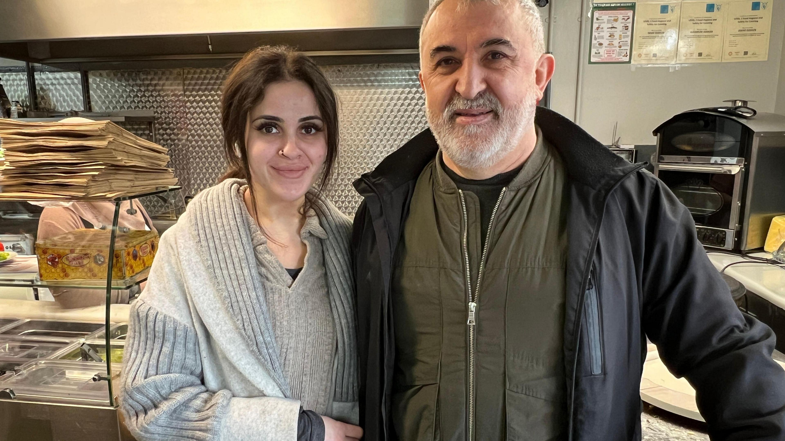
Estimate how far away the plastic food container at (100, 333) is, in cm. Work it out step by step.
Endpoints: (85, 337), (127, 331)
Physical size ≈ 11.7 cm
Apparent size = √((127 − 85)² + (337 − 331)²) = 42 px
Focal length ≈ 470 px
Depth = focal length × physical size / apparent size = 470 × 11.7 / 42 = 130.9 cm
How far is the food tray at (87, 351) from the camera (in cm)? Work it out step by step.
Endpoints: (50, 357), (122, 361)
Physical size ≈ 19.8 cm
Apparent size = √((122 − 50)² + (361 − 357)²) = 72 px
Depth = focal length × physical size / apparent size = 470 × 19.8 / 72 = 129.2 cm
